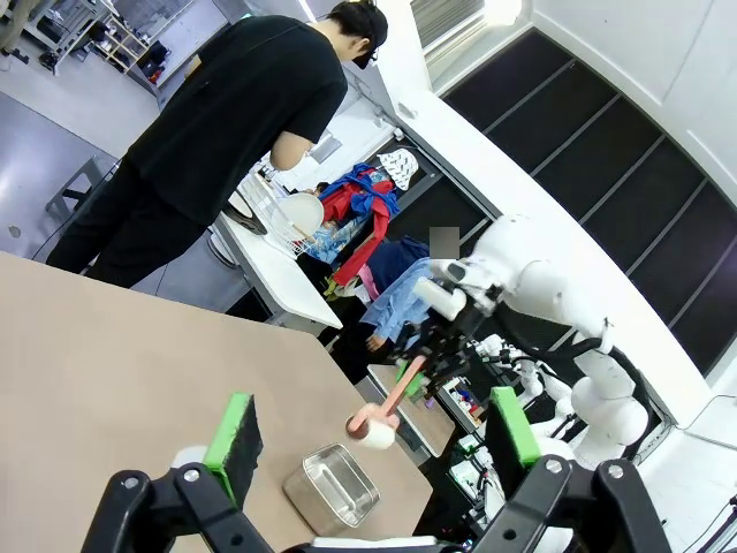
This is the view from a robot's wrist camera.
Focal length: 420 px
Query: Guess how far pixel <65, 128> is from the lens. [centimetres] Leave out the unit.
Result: 242.5
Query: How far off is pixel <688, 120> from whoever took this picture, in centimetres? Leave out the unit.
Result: 319.7
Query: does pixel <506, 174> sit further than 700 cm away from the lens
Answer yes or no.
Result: No.
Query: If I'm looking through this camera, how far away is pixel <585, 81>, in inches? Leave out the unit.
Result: 160.2
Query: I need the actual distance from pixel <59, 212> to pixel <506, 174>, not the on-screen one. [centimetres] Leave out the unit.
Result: 400.8
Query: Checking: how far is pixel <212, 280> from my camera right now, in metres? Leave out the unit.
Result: 3.173
